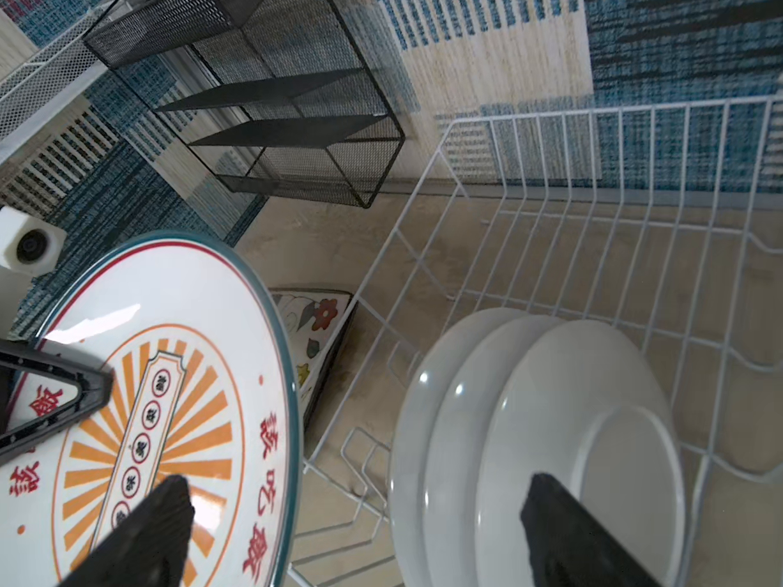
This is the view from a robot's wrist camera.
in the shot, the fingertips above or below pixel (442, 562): above
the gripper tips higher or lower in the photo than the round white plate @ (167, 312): lower
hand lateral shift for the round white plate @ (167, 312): left: 9.3 cm
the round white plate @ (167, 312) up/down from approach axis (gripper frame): down: 3.3 cm
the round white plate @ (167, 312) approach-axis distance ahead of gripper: 12.1 cm
